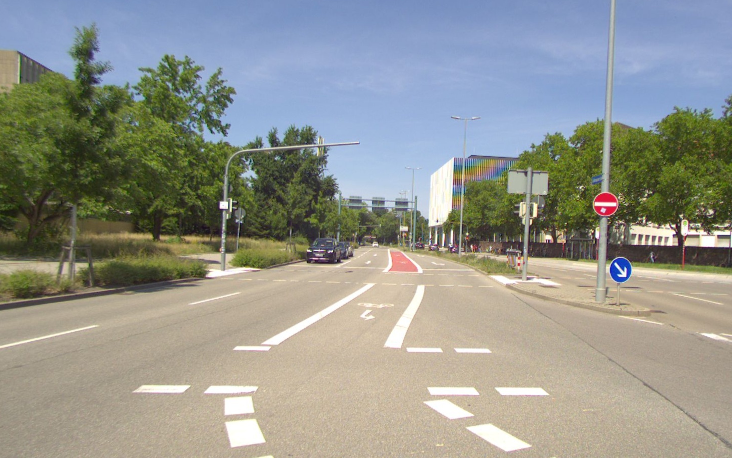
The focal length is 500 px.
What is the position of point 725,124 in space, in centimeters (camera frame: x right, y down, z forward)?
(3542, -984, 4938)

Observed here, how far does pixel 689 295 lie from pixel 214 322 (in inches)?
558

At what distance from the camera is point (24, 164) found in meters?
12.5

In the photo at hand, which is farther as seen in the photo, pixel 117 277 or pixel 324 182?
pixel 324 182

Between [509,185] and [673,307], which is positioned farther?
[509,185]

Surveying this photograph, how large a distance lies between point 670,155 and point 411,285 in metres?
49.0

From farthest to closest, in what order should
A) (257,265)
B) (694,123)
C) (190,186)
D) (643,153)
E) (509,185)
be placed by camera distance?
(643,153) > (694,123) > (190,186) > (257,265) > (509,185)

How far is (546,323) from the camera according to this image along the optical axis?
9.44 metres

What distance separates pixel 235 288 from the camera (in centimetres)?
1524

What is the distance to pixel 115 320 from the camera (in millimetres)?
9111

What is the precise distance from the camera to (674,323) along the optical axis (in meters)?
9.78

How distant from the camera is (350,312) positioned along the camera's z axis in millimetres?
10603

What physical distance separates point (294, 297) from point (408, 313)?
3893 mm

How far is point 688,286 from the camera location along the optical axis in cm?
1889

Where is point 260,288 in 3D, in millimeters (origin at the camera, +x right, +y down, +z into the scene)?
(-3242, 1777, 15419)

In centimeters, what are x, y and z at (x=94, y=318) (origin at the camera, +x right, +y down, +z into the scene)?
(-501, 159, 922)

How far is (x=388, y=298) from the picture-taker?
1330 cm

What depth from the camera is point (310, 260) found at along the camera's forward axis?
32.9m

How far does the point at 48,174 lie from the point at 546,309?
40.9ft

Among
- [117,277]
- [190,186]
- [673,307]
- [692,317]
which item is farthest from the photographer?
[190,186]

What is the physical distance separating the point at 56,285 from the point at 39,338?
560 cm

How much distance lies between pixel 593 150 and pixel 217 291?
60884 mm

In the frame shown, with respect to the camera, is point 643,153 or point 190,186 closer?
point 190,186
